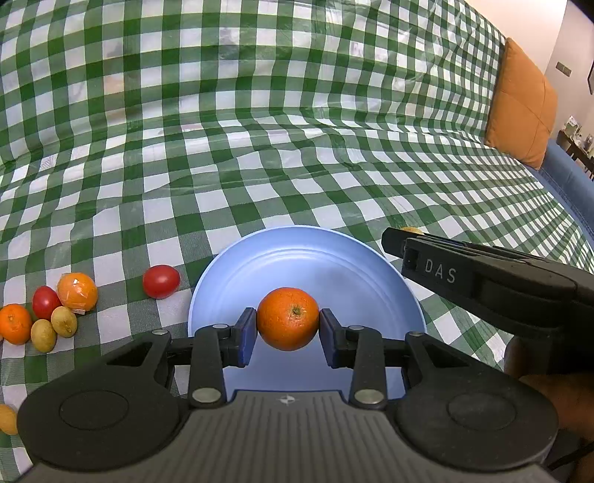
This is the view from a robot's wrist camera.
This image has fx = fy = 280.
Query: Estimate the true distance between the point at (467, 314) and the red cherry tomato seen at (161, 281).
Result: 32 cm
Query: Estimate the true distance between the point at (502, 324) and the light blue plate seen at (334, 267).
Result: 19 cm
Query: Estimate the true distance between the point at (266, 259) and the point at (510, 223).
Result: 51 cm
